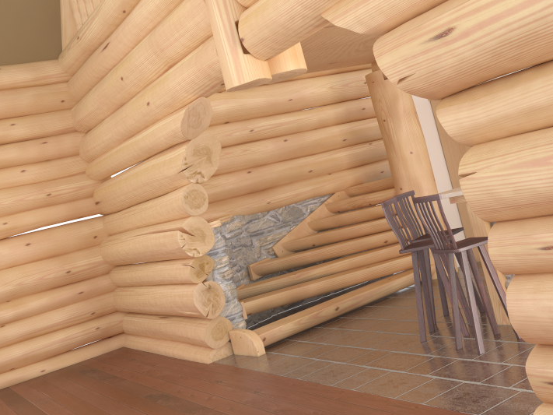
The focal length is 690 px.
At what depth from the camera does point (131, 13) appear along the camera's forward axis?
7674mm

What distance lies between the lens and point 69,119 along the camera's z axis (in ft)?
33.5

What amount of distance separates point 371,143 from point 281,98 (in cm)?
173

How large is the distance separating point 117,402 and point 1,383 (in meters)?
3.27

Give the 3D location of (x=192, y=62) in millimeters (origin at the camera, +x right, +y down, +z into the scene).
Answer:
(-793, -1366, 6470)

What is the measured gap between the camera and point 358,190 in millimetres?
10222

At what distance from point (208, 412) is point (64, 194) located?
5.26m

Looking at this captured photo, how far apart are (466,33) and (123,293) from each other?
750cm

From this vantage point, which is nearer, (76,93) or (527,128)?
(527,128)

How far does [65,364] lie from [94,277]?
1277 mm

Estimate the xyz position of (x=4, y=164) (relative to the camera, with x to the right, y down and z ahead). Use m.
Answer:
(-3.83, -0.60, 9.73)

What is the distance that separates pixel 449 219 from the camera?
31.8 feet

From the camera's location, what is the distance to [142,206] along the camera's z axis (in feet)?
29.2

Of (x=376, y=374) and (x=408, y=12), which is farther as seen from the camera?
(x=376, y=374)

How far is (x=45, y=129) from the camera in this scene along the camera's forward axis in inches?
395

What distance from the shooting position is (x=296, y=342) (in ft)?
25.1

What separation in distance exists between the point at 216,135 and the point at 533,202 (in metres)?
6.29

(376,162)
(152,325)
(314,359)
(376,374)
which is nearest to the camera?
(376,374)

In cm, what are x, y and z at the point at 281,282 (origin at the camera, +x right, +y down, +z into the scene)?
(6, 96, 891)

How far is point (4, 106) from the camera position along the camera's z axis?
977 cm

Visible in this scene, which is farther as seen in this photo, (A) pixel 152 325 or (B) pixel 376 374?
(A) pixel 152 325

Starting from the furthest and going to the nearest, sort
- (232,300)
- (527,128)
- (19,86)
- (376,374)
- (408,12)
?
(19,86) > (232,300) > (376,374) > (408,12) > (527,128)

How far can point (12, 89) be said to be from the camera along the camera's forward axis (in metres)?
9.95
